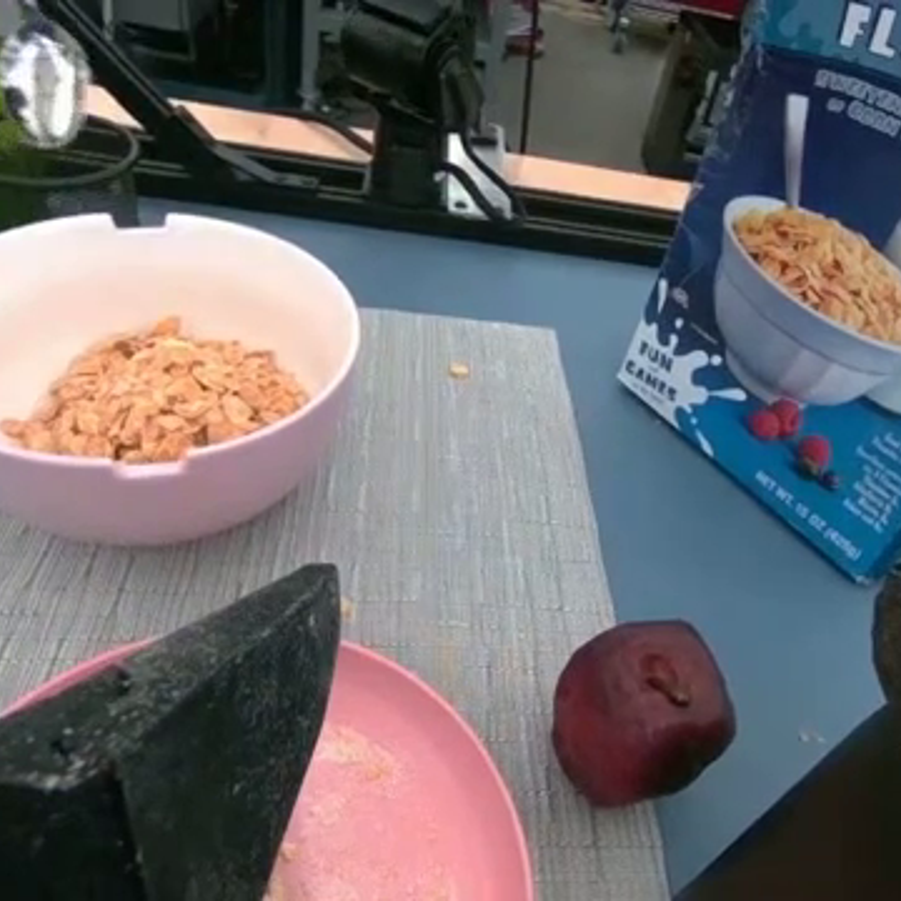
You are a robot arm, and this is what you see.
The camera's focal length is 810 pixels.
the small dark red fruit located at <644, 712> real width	68mm
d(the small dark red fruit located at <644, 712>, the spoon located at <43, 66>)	468mm
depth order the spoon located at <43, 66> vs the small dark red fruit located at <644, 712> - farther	the spoon
